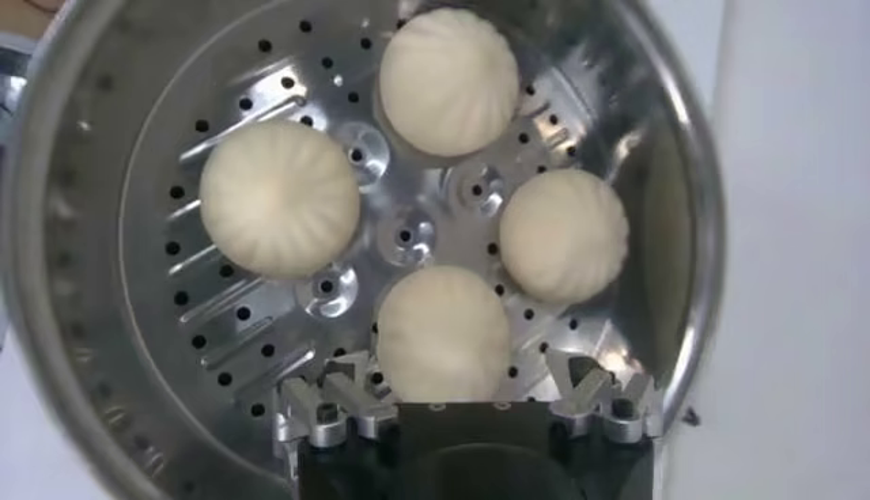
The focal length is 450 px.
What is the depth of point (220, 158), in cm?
19.7
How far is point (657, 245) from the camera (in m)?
0.24
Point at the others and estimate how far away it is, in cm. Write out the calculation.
Pixel: (282, 200)
Endpoints: (205, 168), (354, 229)
Size in pixels = √((354 − 205)² + (229 − 168)²) = 161 px
True size ≈ 7.1 cm
Depth = focal length × true size ÷ size in pixels = 450 × 7.1 ÷ 161 = 19.8 cm
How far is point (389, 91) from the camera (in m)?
0.23
